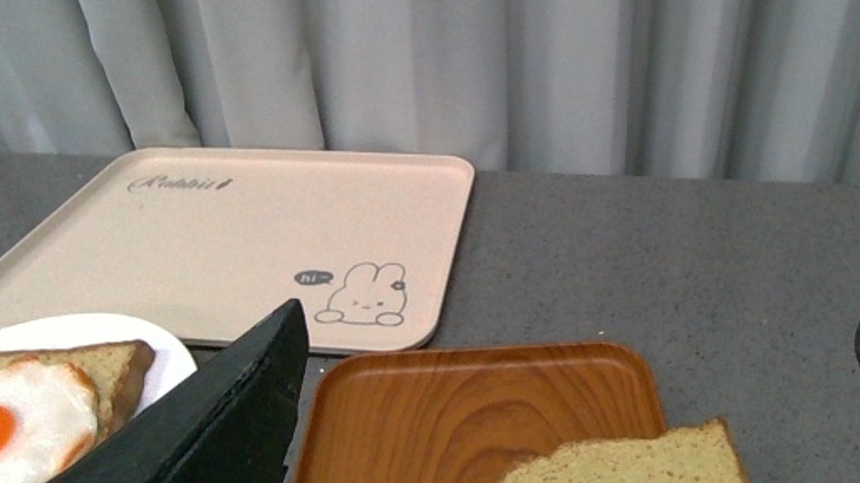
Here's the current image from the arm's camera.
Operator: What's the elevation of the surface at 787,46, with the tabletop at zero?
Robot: about 137 mm
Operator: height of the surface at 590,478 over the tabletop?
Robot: about 24 mm
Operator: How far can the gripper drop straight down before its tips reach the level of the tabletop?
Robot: about 282 mm
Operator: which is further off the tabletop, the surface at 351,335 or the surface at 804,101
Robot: the surface at 804,101
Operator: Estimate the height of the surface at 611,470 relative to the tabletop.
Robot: about 25 mm
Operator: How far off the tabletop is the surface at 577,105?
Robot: about 81 mm
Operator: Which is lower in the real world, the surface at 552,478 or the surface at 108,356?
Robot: the surface at 552,478
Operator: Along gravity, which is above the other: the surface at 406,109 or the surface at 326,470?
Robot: the surface at 406,109
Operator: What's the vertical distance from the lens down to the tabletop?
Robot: about 351 mm
